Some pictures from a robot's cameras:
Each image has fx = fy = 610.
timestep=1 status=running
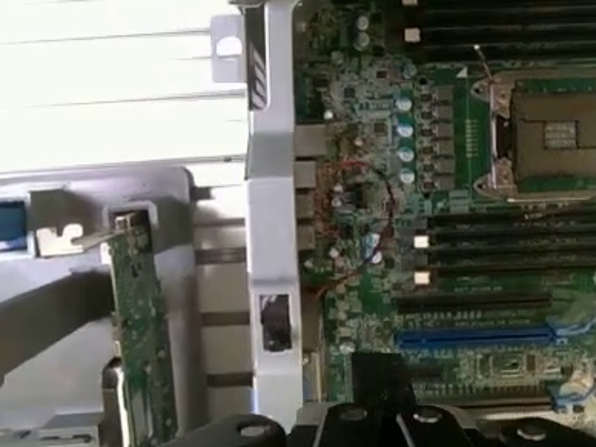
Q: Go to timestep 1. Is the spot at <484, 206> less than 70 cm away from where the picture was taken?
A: yep
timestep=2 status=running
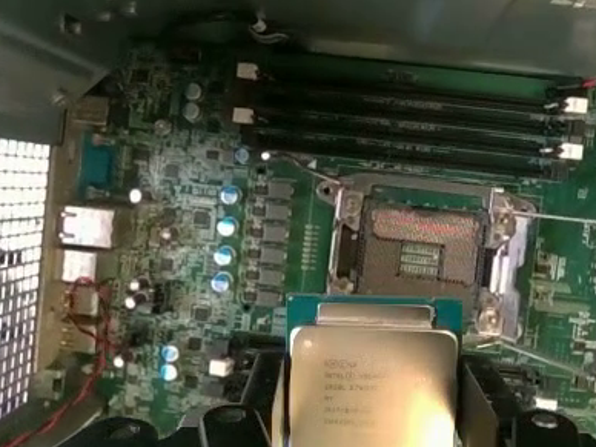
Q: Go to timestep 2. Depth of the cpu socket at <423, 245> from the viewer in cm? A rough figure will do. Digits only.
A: 28
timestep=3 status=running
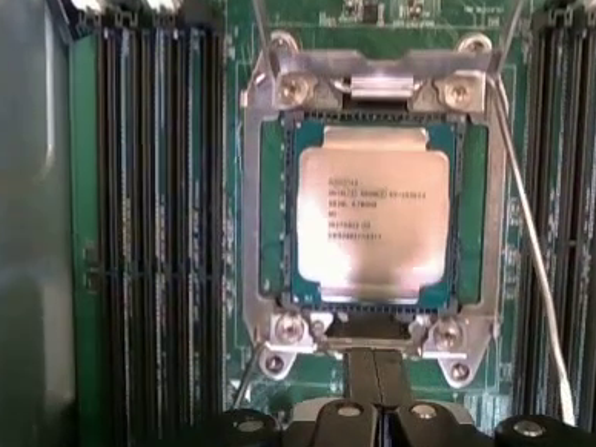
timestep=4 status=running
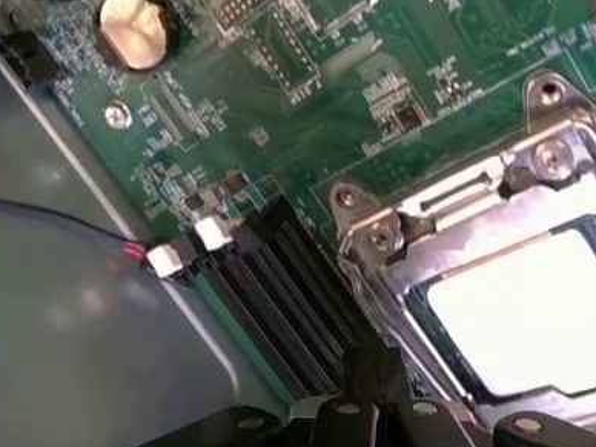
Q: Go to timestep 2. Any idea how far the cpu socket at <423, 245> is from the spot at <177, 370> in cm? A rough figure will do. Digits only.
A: 13
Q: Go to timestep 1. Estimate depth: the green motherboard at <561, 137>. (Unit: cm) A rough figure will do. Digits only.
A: 35
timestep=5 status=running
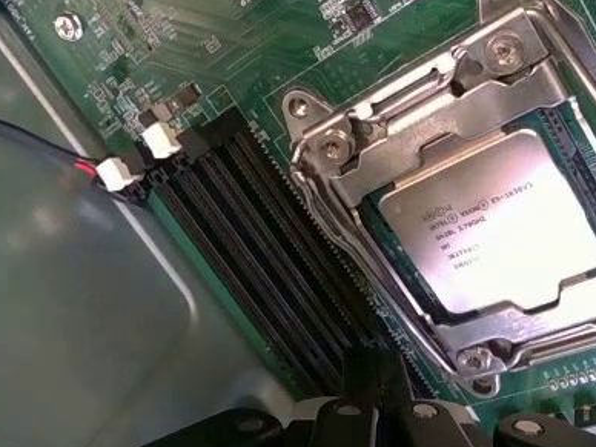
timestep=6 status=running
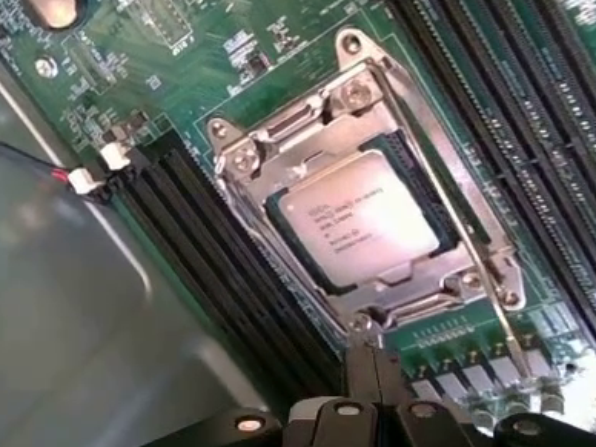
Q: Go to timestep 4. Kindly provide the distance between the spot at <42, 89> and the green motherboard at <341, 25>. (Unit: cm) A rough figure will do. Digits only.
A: 9
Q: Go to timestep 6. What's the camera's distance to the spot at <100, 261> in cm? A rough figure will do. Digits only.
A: 23
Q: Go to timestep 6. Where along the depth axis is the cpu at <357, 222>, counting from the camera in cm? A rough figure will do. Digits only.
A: 19
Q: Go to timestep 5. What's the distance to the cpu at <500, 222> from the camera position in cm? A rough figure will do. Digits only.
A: 14
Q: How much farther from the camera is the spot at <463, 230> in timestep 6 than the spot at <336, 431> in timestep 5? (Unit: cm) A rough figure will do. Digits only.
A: 8
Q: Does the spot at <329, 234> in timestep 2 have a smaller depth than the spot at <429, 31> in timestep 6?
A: nope
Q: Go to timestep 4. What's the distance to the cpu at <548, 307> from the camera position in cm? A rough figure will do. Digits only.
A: 14
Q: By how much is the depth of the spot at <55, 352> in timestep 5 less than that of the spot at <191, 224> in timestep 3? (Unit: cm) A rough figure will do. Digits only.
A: 3
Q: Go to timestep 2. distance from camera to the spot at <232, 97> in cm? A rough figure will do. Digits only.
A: 28
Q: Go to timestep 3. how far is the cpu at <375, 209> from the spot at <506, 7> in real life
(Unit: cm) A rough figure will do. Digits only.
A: 7
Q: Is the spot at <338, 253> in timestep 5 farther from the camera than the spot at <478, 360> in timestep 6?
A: nope
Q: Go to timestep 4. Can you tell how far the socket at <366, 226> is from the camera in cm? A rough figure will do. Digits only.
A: 16
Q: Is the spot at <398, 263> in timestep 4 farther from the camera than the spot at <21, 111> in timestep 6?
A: nope
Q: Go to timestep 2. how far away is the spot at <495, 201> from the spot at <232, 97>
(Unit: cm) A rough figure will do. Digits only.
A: 13
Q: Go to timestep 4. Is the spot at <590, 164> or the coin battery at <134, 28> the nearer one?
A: spot at <590, 164>
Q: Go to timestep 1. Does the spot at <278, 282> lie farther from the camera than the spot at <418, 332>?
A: nope
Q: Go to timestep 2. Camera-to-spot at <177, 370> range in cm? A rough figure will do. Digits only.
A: 30
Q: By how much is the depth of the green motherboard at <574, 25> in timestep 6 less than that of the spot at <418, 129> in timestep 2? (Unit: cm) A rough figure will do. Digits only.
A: 13
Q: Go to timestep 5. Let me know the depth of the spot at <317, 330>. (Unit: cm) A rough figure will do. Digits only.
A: 19
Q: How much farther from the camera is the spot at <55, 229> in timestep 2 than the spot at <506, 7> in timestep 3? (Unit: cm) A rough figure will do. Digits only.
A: 11
